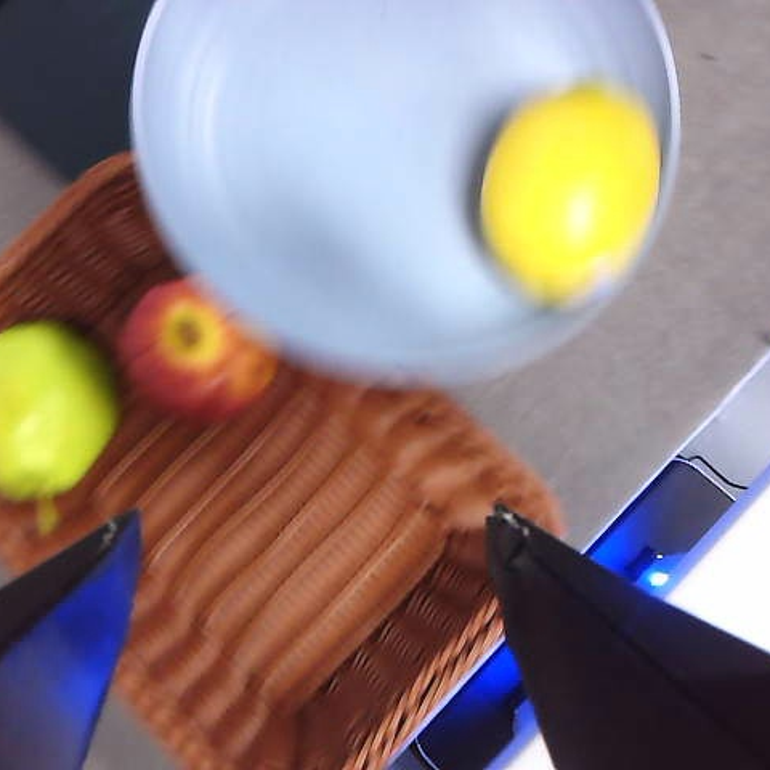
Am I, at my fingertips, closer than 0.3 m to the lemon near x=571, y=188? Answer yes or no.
Yes.
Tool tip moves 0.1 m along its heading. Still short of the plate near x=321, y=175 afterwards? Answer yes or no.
Yes.
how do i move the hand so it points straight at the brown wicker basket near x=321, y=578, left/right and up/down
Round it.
0.00 m to the right / 0.15 m down.
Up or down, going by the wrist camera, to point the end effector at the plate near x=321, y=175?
Up.
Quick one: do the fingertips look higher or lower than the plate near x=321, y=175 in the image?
Lower.
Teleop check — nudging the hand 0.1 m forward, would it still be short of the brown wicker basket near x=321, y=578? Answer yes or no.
Yes.
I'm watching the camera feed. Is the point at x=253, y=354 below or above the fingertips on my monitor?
Above.
